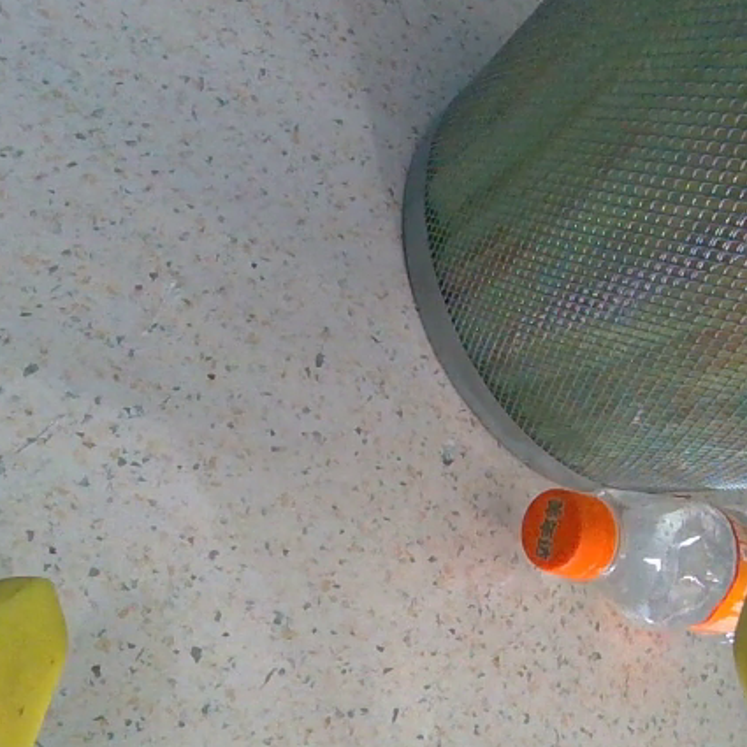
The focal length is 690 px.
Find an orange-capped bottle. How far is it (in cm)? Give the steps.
Location: (652, 561)
Edges: (646, 622), (666, 499)
Span in the image = √((666 - 646)² + (622 - 499)²) = 125 px
Actual span ≈ 4.6 cm
Distance from the camera = focal length × actual span / span in the image = 690 × 4.6 / 125 = 25.4 cm
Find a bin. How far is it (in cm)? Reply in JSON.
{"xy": [705, 262], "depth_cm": 18.9}
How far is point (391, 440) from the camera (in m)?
0.258
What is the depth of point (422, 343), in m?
0.279
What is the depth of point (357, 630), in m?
0.231
